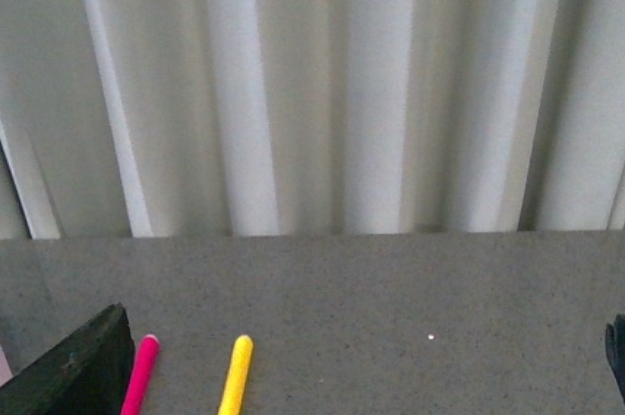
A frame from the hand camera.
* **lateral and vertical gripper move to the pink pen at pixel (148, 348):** 15.0 centimetres to the left / 29.3 centimetres down
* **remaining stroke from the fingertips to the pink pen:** 28.7 centimetres
